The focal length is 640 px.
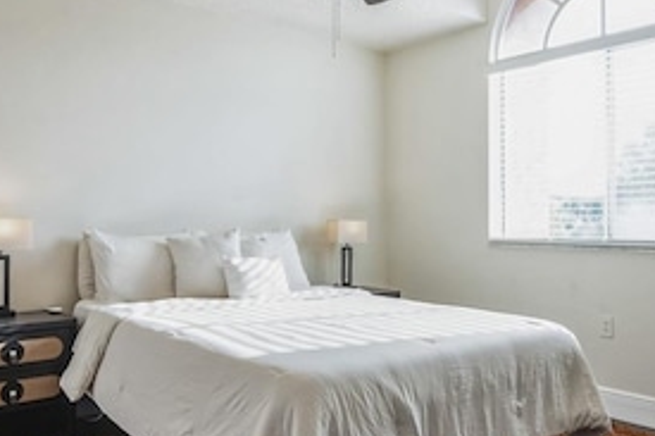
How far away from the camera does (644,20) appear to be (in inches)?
139

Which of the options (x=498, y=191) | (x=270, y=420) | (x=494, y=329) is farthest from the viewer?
(x=498, y=191)

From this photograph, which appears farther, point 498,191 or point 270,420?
point 498,191

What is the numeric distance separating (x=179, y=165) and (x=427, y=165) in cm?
183

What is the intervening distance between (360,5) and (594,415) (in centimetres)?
272

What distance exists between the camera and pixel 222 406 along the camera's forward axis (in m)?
2.01

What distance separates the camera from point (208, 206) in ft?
13.3

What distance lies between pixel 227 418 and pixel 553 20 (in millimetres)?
3225

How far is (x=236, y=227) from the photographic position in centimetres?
420

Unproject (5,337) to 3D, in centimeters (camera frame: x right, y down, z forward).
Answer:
(-148, 54, 286)

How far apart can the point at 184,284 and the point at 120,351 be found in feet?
2.82

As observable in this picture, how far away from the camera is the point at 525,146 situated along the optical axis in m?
4.15

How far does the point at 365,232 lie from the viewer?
442cm

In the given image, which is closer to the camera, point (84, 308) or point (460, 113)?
point (84, 308)

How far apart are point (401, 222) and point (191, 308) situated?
2.23 meters

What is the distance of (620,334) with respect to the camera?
11.7 feet

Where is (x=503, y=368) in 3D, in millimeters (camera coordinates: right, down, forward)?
(630, 541, 2319)

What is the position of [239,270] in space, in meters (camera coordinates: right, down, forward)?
(-0.50, 0.29, 3.53)

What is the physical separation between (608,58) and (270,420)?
118 inches

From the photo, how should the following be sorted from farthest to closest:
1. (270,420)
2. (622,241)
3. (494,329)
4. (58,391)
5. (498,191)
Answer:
(498,191) → (622,241) → (58,391) → (494,329) → (270,420)

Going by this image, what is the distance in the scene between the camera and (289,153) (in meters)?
4.47

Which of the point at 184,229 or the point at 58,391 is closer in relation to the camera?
the point at 58,391

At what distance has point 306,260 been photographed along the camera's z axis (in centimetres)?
459
